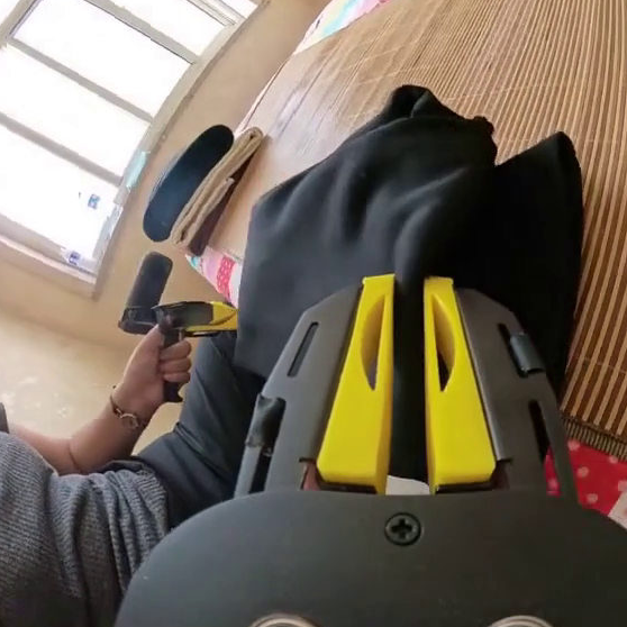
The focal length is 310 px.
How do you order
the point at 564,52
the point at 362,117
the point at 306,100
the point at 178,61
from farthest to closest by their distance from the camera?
the point at 178,61, the point at 306,100, the point at 362,117, the point at 564,52

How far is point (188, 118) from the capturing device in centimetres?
165.0

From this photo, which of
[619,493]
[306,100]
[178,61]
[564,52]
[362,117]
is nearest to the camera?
[619,493]

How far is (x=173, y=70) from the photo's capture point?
1641mm

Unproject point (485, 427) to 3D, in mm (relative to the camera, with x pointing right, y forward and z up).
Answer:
(38, 63, -27)

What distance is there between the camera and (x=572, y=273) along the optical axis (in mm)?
187

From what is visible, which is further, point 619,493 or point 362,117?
point 362,117

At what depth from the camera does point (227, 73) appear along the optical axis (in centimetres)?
162.5

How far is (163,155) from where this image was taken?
1.674m

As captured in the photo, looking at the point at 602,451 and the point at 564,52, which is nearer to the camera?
the point at 602,451

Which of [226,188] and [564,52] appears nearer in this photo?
[564,52]

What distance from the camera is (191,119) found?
166.0cm

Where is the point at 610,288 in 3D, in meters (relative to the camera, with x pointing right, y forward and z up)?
(0.225, 0.169, 0.015)

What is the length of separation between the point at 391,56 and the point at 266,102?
0.790 metres

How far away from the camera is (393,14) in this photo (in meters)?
0.624

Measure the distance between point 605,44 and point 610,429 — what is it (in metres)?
0.457

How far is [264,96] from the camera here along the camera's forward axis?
1248mm

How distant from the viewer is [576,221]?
0.612ft

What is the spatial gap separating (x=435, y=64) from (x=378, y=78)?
0.522 ft

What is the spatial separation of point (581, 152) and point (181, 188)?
1.081 meters

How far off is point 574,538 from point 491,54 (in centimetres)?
57.5

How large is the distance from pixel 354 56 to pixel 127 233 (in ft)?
5.264

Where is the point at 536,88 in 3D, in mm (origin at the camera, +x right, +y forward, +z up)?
(260, 258, 282)
